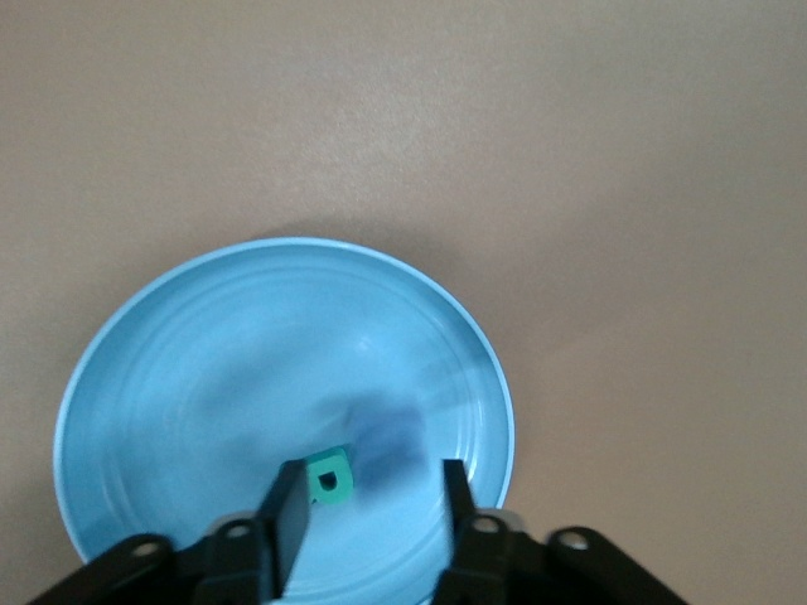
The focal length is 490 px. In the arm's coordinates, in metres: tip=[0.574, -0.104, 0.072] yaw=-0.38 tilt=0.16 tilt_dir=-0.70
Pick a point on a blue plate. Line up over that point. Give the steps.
Blue plate: at (270, 352)
Where the gripper would land: (358, 402)
Offset right in the image ≈ -0.040 m
Offset up in the image ≈ 0.027 m
Image right, in the arm's axes = (cos(yaw), sin(yaw)) = (cos(-0.38), sin(-0.38)) = (0.929, -0.371)
Image up, in the arm's axes = (-sin(yaw), cos(yaw)) = (0.371, 0.929)
Move = offset right × image right + offset up × image up = -0.040 × (0.929, -0.371) + 0.027 × (0.371, 0.929) = (-0.027, 0.040) m
New position = tip + move = (0.574, -0.104) + (-0.027, 0.040) = (0.547, -0.064) m
Length of the move = √((-0.027)² + 0.040²) = 0.048 m
Already lined up (within 0.02 m)? 0.048 ≥ 0.02, so no
